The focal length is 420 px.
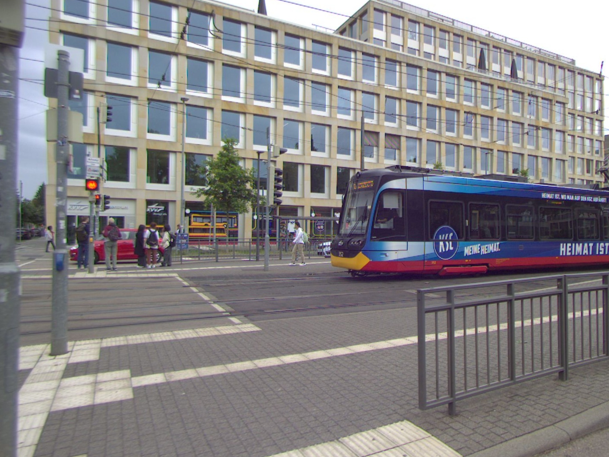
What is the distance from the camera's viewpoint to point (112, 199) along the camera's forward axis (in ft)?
108

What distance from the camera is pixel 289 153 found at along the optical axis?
37991 mm

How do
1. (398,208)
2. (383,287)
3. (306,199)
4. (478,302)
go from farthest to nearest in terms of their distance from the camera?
(306,199) > (398,208) > (383,287) > (478,302)

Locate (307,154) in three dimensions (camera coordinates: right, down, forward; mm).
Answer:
(384, -6465, 38769)

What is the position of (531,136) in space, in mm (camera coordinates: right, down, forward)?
(29143, -11298, 51490)

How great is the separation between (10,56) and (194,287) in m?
9.13

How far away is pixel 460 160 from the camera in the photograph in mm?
46297

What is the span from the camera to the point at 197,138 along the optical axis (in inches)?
1386

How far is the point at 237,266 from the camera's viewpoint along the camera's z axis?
53.7 feet

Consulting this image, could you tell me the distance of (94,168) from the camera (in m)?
14.7

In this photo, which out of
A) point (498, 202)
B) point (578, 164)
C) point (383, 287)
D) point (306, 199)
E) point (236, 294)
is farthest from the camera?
point (578, 164)

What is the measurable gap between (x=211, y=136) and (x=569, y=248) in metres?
27.8

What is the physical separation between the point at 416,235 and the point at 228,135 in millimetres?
19718

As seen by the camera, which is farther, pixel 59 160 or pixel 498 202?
pixel 59 160

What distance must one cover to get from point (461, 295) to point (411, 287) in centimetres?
161

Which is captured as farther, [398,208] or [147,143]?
[147,143]

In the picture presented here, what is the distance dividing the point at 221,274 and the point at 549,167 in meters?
53.1

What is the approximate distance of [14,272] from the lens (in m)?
2.33

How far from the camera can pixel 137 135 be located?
33.2m

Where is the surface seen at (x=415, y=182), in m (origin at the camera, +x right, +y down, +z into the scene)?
(3.46, -1.36, 12.85)

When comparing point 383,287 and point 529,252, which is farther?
point 529,252

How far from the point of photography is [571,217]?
52.2 feet

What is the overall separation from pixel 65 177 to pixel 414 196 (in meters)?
27.7
